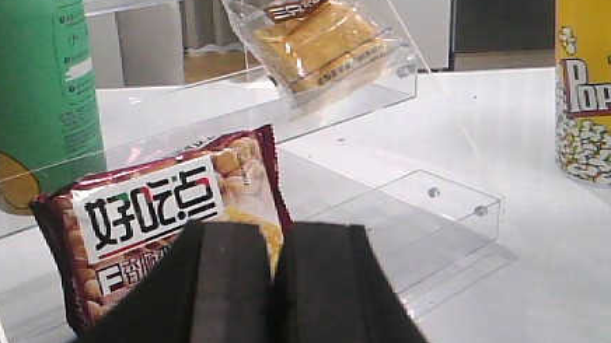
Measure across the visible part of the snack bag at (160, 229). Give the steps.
Actual span ≈ 13.4 cm
Edges: (56, 262), (279, 192)
Span in pixels = √((279 − 56)² + (262 − 192)²) = 234 px
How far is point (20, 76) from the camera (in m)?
0.352
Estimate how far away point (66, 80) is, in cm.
36.3
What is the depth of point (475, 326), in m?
0.425
